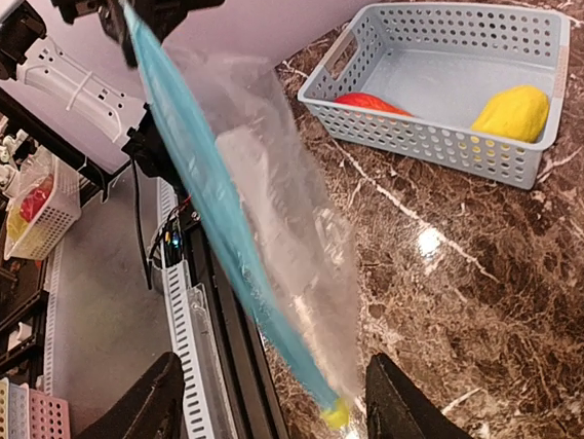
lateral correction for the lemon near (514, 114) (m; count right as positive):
+0.23
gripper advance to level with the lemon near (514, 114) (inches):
9
